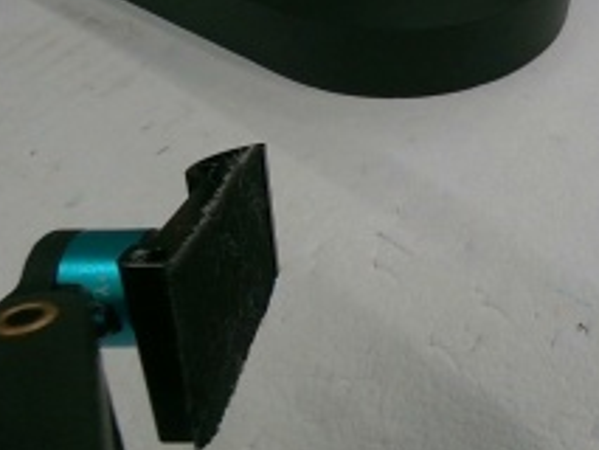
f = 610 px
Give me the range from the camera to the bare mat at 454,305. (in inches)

6.4

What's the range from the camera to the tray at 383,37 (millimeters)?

204

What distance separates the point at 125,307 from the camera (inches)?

3.2

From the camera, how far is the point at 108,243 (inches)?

3.5

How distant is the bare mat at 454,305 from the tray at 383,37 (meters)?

0.095

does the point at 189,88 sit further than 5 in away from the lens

Yes.

